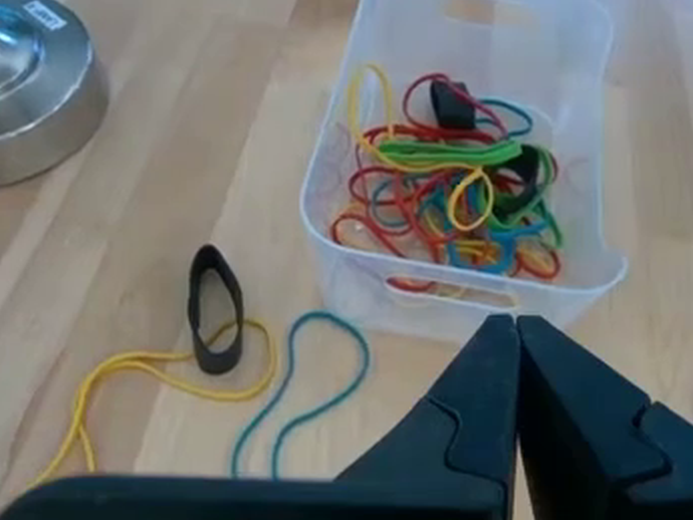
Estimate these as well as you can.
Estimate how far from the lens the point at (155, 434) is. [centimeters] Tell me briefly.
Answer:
From the viewpoint of this photo, the point at (155, 434) is 29.8 centimeters away.
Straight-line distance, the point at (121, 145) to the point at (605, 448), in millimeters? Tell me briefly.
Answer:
The Euclidean distance from the point at (121, 145) to the point at (605, 448) measures 364 millimeters.
